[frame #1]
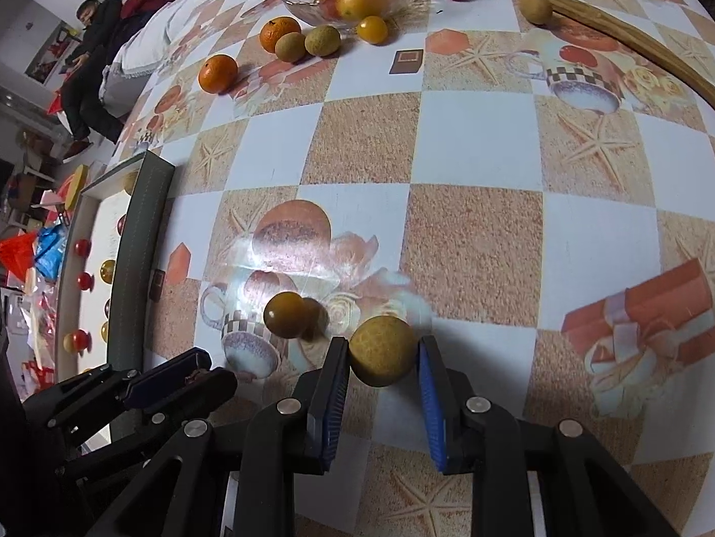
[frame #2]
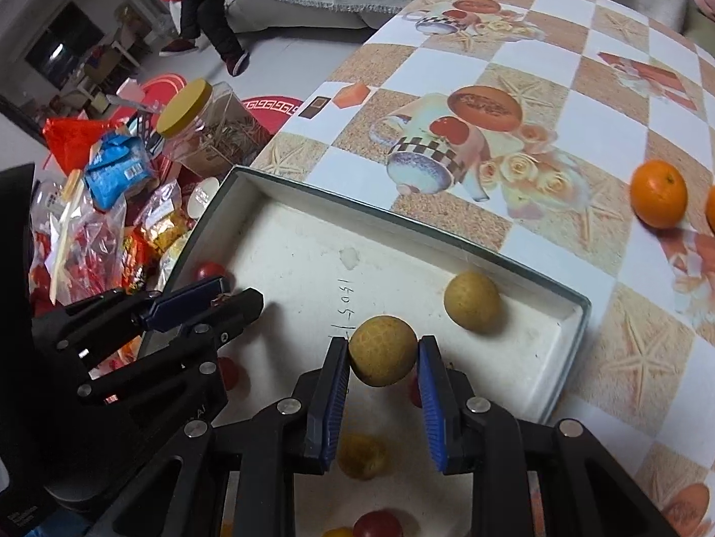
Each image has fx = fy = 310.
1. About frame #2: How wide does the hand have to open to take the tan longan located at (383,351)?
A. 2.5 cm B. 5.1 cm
A
